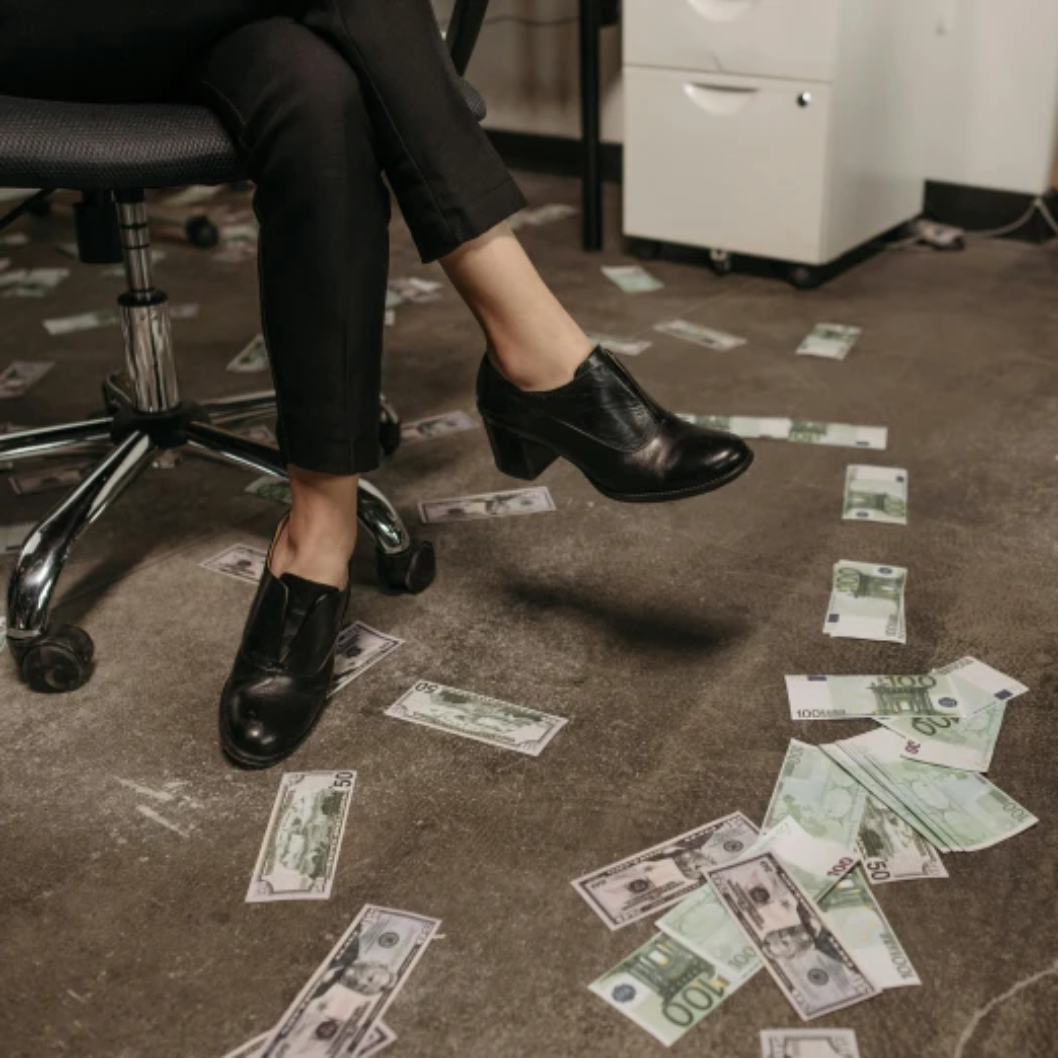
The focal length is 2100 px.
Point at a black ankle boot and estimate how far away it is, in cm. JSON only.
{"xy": [605, 434], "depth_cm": 190.0}
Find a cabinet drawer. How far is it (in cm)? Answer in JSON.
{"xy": [726, 161], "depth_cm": 321.0}
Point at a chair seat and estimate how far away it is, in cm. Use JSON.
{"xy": [21, 132], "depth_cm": 182.0}
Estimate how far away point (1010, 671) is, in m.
2.005
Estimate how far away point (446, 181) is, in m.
1.817
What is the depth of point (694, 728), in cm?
191.9
